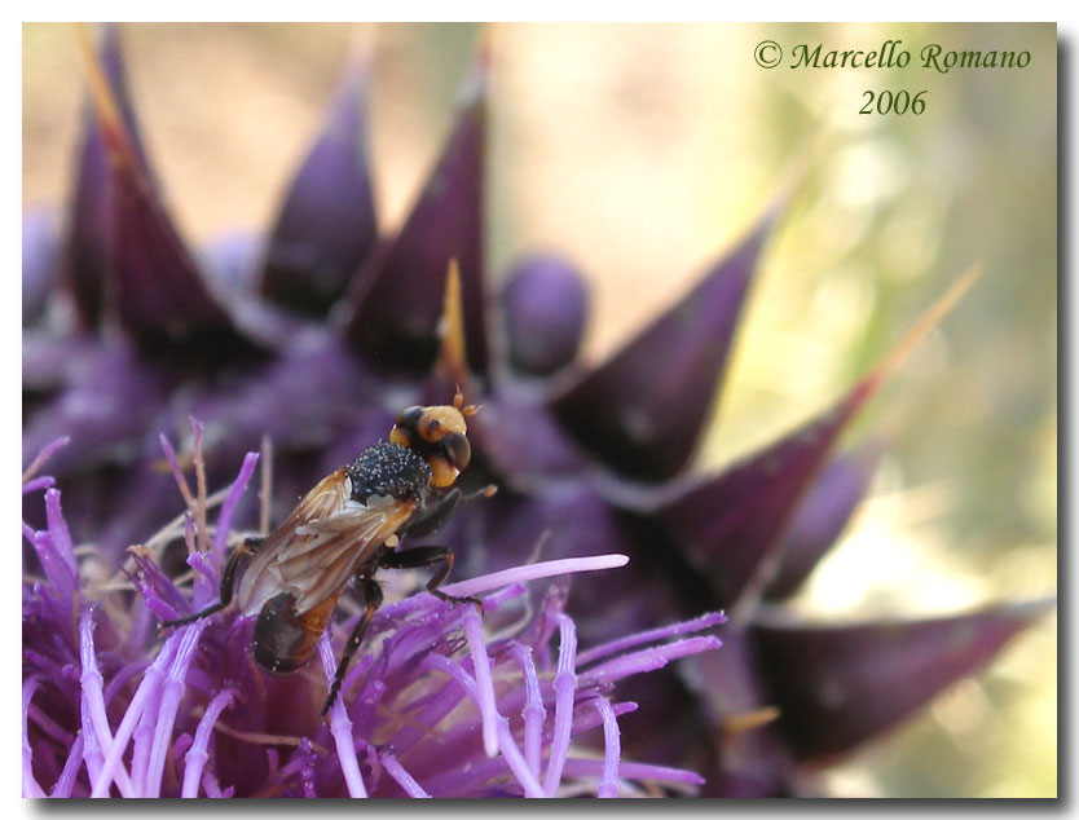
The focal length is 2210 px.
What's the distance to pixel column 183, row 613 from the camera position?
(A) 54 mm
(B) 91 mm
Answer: A
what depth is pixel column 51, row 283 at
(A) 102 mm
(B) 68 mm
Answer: B
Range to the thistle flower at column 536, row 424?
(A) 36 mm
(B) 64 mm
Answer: B
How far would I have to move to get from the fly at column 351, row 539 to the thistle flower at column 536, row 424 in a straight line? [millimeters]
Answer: 14 mm
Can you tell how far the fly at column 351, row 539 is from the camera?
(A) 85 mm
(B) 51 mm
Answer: B
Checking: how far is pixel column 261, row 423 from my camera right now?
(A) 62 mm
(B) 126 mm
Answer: A
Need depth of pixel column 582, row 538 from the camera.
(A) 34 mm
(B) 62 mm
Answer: B
